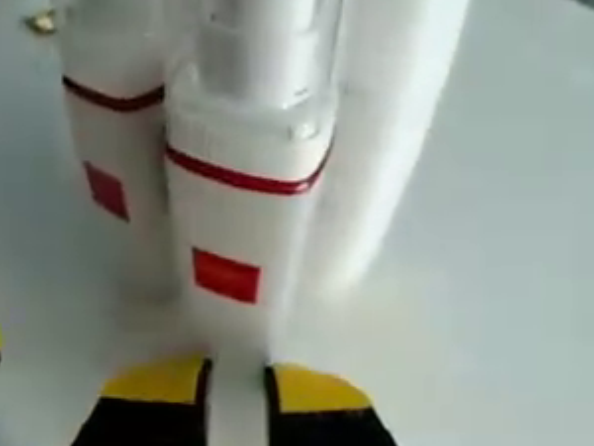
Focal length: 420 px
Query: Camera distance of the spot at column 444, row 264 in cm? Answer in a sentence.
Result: The estimated depth of the spot at column 444, row 264 from the camera is 16.6 cm.
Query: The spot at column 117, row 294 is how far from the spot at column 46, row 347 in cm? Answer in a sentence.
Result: Measured point to point, the spot at column 46, row 347 and the spot at column 117, row 294 are 3.2 cm apart.
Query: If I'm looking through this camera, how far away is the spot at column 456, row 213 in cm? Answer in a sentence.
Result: The z-distance from the camera to the spot at column 456, row 213 is 18.7 cm.
